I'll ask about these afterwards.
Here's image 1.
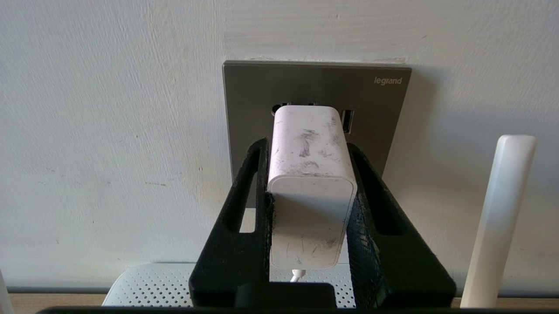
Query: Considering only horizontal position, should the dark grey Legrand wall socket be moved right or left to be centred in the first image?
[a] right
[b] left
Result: [b] left
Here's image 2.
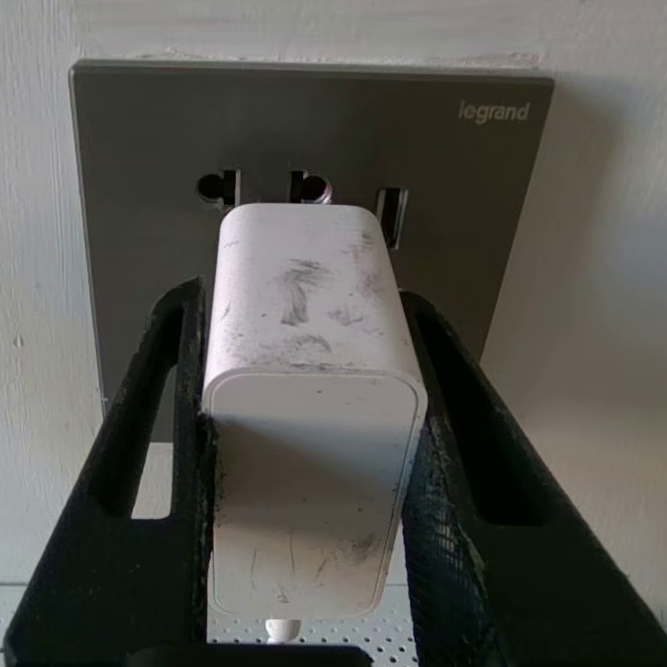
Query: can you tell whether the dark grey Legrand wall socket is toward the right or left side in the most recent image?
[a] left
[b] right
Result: [a] left
